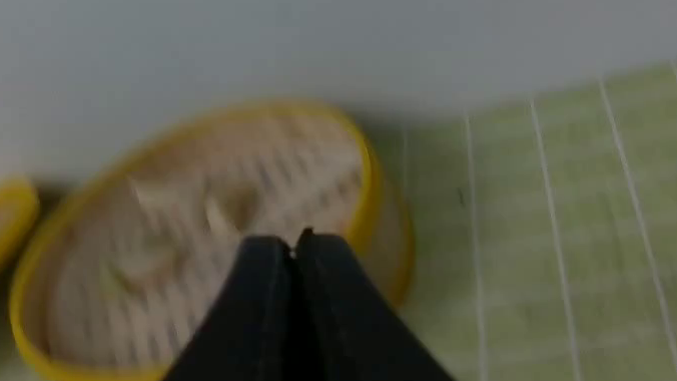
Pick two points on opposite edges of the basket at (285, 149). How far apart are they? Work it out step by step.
Real span ≈ 25.3 cm
Edges: (12, 324), (383, 177)
Apparent span = √((383 − 12)² + (324 − 177)²) = 399 px
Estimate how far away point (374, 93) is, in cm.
69.1
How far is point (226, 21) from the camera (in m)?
0.674
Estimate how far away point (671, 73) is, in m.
0.626
